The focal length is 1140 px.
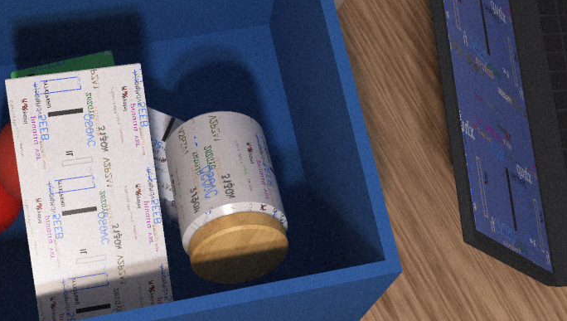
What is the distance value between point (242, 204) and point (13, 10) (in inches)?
10.45

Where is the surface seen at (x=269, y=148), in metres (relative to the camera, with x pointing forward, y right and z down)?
(1.014, -0.012, -0.010)

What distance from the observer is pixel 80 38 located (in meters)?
0.995

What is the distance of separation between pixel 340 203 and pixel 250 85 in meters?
0.197

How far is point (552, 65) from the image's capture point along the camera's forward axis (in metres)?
1.057

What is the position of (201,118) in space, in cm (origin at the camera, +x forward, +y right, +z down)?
(85.8, -6.2, -3.2)

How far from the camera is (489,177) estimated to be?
87.2 centimetres

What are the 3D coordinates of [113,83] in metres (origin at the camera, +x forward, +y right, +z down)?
(0.803, -0.120, -0.054)

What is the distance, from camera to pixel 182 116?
101.5 cm

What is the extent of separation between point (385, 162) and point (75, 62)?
0.286 metres

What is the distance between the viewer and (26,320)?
944 millimetres

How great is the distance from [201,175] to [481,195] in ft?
0.676

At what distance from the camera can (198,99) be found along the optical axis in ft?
3.352

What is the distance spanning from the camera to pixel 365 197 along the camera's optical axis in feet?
2.594

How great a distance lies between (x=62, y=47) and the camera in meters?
1.004

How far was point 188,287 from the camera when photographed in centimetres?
96.7
